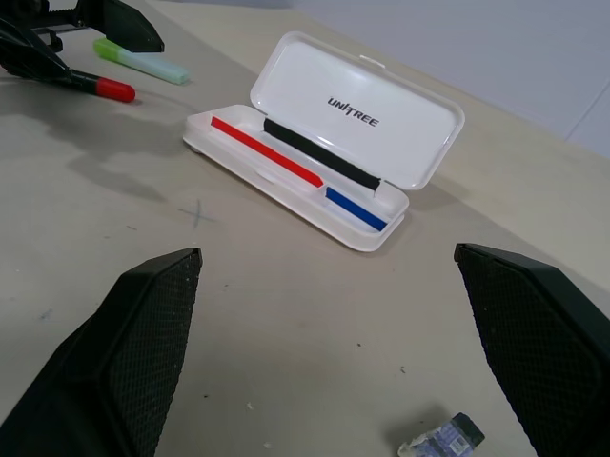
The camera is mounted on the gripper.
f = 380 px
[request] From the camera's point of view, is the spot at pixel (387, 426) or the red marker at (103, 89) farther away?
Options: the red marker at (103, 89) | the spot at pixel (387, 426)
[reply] the red marker at (103, 89)
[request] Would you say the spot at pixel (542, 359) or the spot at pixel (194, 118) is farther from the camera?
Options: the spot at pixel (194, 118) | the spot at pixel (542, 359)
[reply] the spot at pixel (194, 118)
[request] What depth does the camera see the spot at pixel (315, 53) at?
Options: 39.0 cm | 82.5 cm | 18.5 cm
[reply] 39.0 cm
